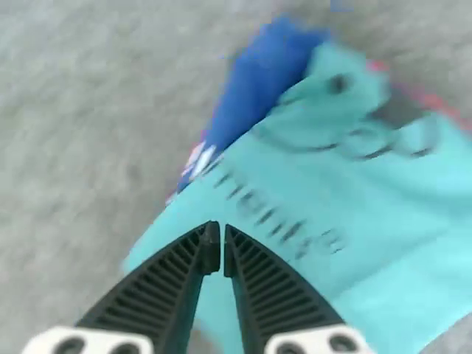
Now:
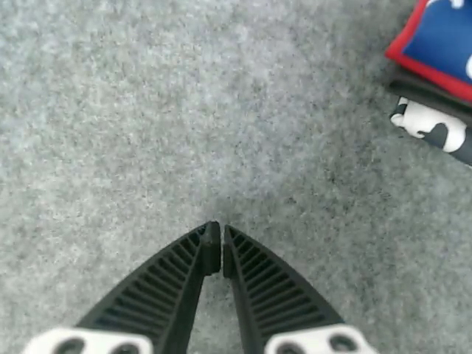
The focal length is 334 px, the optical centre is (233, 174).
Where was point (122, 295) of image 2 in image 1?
on the gripper
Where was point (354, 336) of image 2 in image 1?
on the gripper
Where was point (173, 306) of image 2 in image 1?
on the gripper
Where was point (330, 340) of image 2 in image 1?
on the gripper
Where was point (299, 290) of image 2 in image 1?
on the gripper
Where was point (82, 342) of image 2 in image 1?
on the gripper
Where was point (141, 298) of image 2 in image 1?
on the gripper
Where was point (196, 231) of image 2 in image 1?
on the gripper
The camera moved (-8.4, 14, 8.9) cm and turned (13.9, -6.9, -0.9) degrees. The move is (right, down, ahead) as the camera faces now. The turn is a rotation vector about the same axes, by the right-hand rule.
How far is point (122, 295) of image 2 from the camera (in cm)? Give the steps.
Same point in image 1: it moves with the camera, so can't triangulate
Depth ≈ 8.8 cm
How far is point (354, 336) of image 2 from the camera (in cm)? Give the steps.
Same point in image 1: it moves with the camera, so can't triangulate
Depth ≈ 7.1 cm
